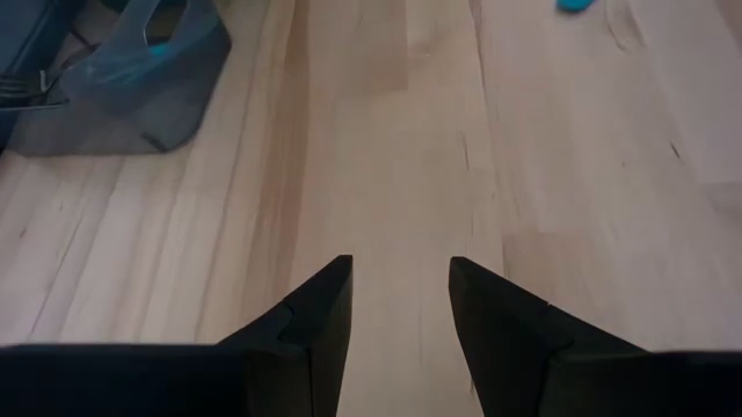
Input: how far do my fingers have to go to hit the grey bin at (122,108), each way
Output: left: 6.3 in; up: 1.5 in; forward: 5.2 in
